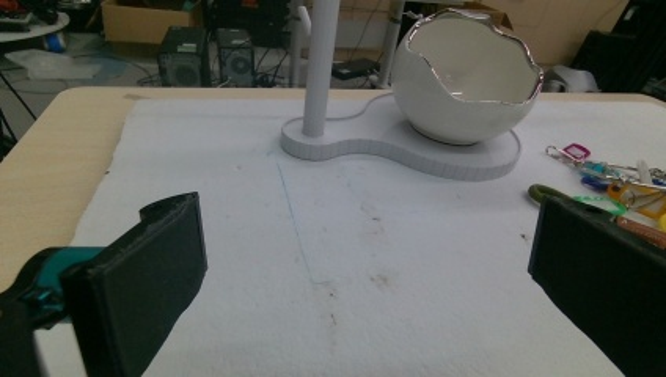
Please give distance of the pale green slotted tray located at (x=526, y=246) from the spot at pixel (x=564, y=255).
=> The camera can't see the pale green slotted tray from here.
Give the pixel coordinates of any key tags.
=> (x=610, y=178)
what depth is the spot at pixel (x=106, y=80) at
=> 1872 mm
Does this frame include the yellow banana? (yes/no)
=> No
I want to know how far the cracked-egg-shaped bowl is from the camera.
=> 371 mm
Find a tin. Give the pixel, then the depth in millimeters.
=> I can't answer that: there isn't a tin in the photo.
Let me know the depth of the white stand located at (x=409, y=148).
=> 315 mm
